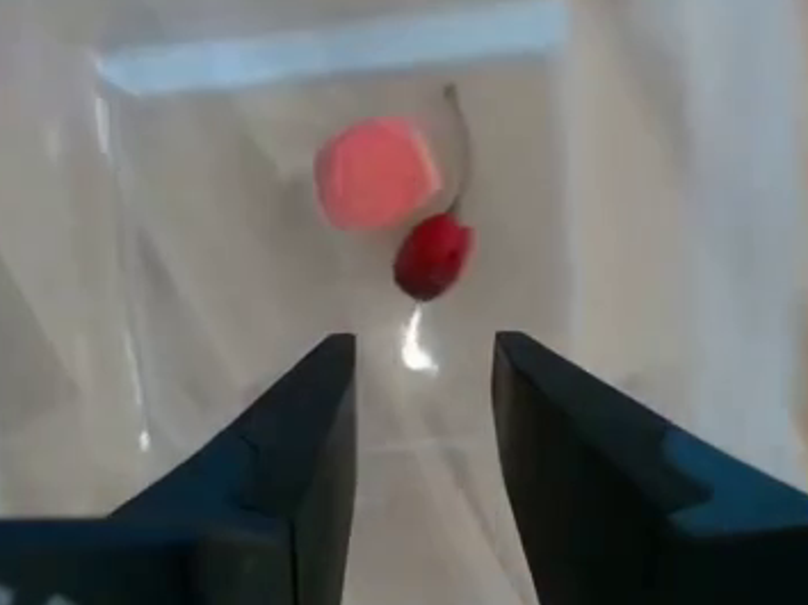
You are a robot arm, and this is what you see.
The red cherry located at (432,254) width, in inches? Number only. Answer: 0.9
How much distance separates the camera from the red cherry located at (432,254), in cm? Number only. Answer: 18.5
